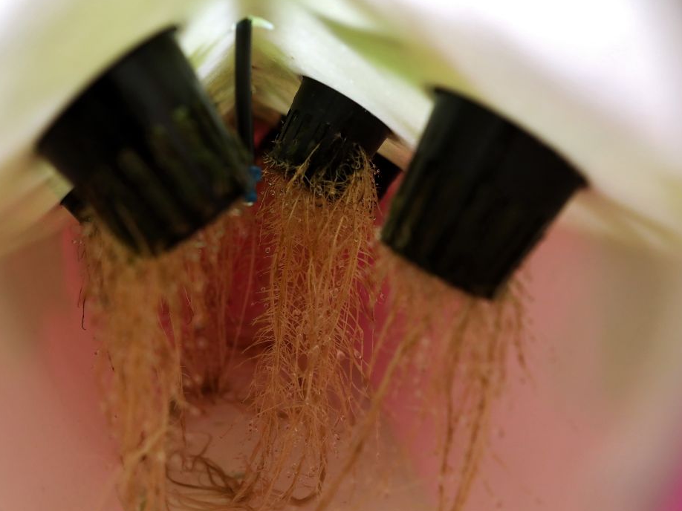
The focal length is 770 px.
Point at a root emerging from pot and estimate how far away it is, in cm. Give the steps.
Pixel: (308, 333)
Endpoints: (284, 504), (362, 157)
Span in pixels = √((362 - 284)² + (504 - 157)²) = 356 px
Physical span ≈ 18.0 cm
Distance from the camera = focal length × physical span / span in pixels = 770 × 18.0 / 356 = 38.9 cm
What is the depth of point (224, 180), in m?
0.231
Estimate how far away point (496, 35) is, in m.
0.213
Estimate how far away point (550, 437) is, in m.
0.295
